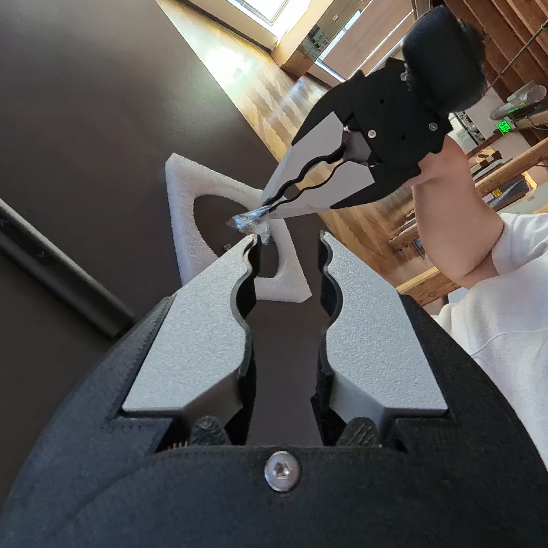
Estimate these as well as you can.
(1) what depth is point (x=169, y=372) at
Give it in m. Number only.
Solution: 0.074
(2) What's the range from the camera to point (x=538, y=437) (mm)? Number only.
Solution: 188
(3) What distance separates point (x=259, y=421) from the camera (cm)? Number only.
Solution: 18.2
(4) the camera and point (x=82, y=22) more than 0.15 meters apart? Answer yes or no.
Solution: Yes
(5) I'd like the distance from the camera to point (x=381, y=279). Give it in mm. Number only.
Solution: 99
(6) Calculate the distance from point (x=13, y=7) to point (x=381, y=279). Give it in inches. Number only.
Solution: 12.6
